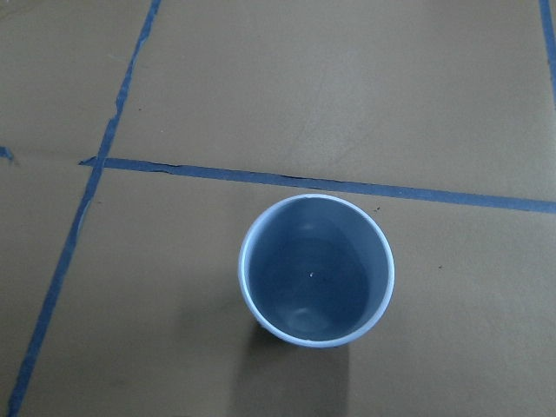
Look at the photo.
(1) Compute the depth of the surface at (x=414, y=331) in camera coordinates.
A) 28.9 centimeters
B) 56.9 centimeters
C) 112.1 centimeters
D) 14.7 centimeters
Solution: A
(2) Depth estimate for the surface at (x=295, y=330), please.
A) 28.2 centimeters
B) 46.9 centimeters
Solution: A
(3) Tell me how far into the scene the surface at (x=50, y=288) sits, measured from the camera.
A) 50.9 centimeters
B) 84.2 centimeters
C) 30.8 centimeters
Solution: C
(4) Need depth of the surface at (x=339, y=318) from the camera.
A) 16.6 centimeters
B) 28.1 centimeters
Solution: B
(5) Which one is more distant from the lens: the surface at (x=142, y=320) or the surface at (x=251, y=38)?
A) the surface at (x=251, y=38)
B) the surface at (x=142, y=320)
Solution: A
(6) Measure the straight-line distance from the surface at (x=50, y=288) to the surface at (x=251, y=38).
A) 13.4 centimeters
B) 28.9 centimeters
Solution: B
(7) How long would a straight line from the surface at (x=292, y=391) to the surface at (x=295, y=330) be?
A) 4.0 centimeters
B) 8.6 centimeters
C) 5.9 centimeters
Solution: A
